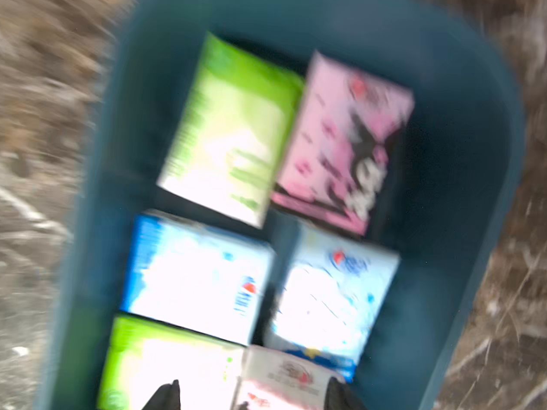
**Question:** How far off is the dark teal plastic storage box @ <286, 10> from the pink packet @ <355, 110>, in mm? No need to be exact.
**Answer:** 52 millimetres

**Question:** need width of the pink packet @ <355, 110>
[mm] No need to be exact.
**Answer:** 50 millimetres

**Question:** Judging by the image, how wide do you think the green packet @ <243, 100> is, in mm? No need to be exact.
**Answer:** 51 millimetres

